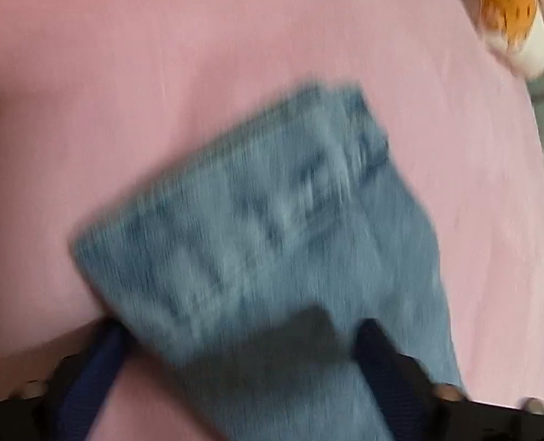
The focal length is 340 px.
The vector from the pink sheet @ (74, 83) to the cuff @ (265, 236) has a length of 8.6 centimeters.
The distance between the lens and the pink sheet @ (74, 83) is 9.6 centimeters.
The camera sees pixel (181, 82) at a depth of 11.2 centimeters.
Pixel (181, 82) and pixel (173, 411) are 11.7 centimeters apart.
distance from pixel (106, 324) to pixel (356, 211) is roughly 10.2 centimeters
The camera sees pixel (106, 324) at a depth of 9.5 centimeters.
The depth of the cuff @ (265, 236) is 11.2 centimeters.
